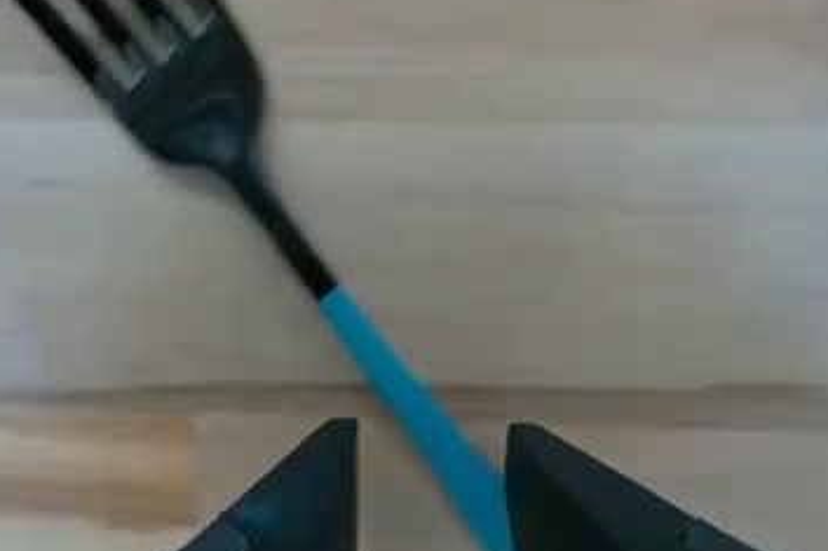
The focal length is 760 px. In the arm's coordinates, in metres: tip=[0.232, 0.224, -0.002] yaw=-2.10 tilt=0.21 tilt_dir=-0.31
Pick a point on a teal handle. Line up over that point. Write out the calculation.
Teal handle: at (381, 371)
Going straight down, the gripper lands at: (432, 443)
Gap right in the image ≈ -0.008 m
Gap up in the image ≈ 0.012 m
Image right, in the arm's axes = (cos(yaw), sin(yaw)) = (cos(-2.10), sin(-2.10)) = (-0.505, -0.863)
Image up, in the arm's axes = (-sin(yaw), cos(yaw)) = (0.863, -0.505)
Move = gap right × image right + gap up × image up = -0.008 × (-0.505, -0.863) + 0.012 × (0.863, -0.505) = (0.014, 0.001) m
New position = tip + move = (0.232, 0.224) + (0.014, 0.001) = (0.246, 0.225) m
Distance to move = √(0.014² + 0.001²) = 0.014 m
Lined up to begin with (within 0.02 m)? 0.014 < 0.02, so yes
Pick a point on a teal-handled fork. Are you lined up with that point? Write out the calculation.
Teal-handled fork: at (275, 221)
Going straight down, the gripper lands at: (432, 443)
Gap right in the image ≈ -0.023 m
Gap up in the image ≈ 0.033 m
Image right, in the arm's axes = (cos(yaw), sin(yaw)) = (cos(-2.10), sin(-2.10)) = (-0.505, -0.863)
Image up, in the arm's axes = (-sin(yaw), cos(yaw)) = (0.863, -0.505)
Move = gap right × image right + gap up × image up = -0.023 × (-0.505, -0.863) + 0.033 × (0.863, -0.505) = (0.040, 0.003) m
New position = tip + move = (0.232, 0.224) + (0.040, 0.003) = (0.272, 0.227) m
Distance to move = √(0.040² + 0.003²) = 0.040 m
Lined up (within 0.02 m)? 0.040 ≥ 0.02, so no
